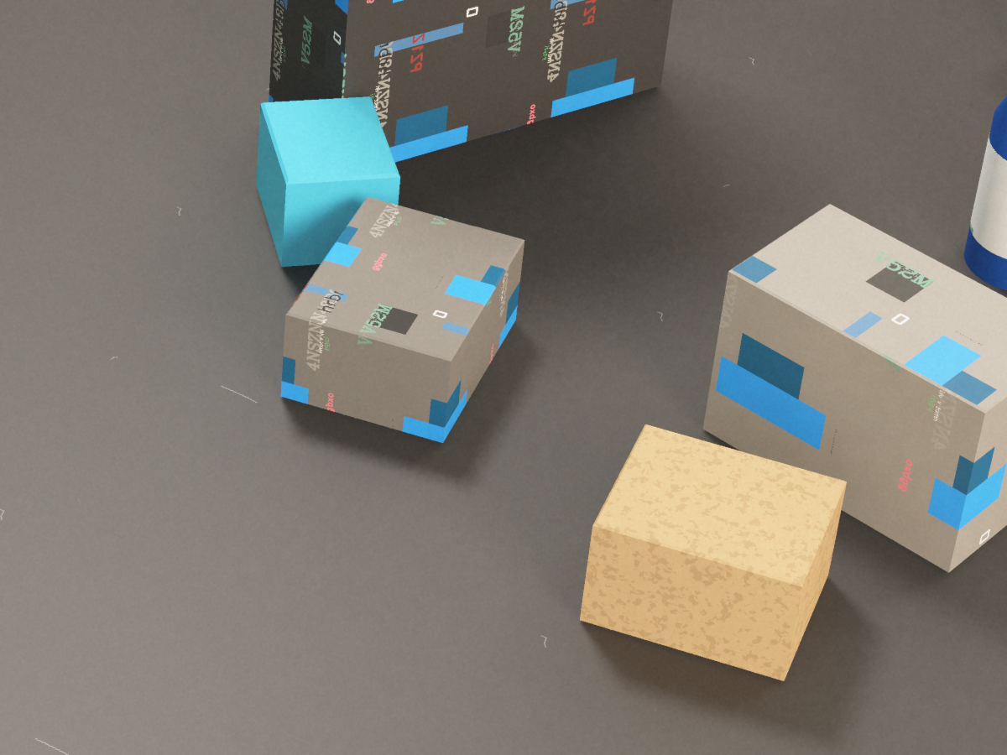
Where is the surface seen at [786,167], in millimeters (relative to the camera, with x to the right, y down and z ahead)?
(121, -90, 1398)

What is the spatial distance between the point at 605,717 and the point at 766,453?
0.510 ft

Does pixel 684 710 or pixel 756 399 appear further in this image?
pixel 756 399

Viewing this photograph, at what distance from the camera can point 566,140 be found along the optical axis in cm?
140.0

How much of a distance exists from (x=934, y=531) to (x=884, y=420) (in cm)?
4.5

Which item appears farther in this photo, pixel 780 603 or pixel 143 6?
pixel 143 6

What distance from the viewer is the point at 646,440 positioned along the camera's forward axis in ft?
3.839

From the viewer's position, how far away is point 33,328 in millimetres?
1264

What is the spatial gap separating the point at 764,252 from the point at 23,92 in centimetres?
35.6

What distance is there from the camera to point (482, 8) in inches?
53.20

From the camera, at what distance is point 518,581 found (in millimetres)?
1173

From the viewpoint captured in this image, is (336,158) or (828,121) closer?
(336,158)

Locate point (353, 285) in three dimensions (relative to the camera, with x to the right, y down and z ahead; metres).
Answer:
(-0.056, -0.035, 1.236)

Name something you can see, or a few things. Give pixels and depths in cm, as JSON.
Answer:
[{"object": "block", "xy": [320, 172], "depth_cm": 129.0}]

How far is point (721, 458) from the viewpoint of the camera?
3.825 ft

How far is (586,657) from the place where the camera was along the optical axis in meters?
1.145

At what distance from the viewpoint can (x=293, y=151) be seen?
1.300 metres

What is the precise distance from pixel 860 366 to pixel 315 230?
0.242 m
